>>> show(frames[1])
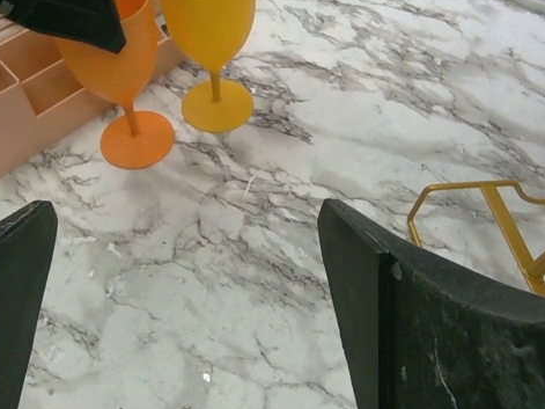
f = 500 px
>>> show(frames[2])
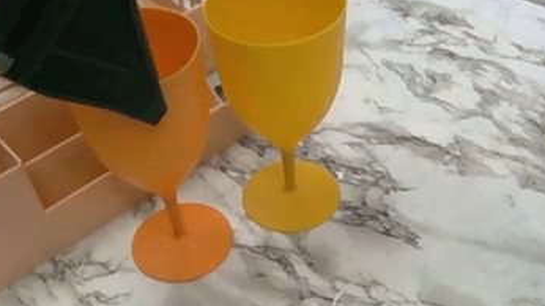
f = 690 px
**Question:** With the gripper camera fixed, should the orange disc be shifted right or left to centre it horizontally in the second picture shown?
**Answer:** Right

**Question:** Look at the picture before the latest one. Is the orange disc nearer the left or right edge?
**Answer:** Left

